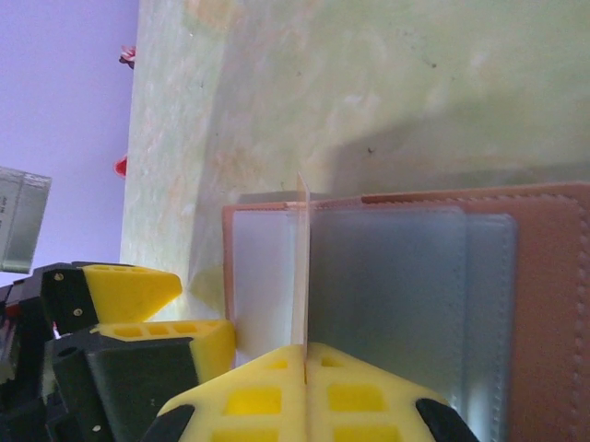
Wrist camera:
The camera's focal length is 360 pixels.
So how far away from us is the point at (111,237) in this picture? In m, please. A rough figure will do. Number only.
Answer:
0.58
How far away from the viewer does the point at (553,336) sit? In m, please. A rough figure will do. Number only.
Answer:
0.07
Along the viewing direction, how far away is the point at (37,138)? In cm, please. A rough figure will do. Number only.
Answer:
51
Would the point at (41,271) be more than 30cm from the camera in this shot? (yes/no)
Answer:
No
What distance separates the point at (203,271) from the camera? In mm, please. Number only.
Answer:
235
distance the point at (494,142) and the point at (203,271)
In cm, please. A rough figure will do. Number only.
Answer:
19
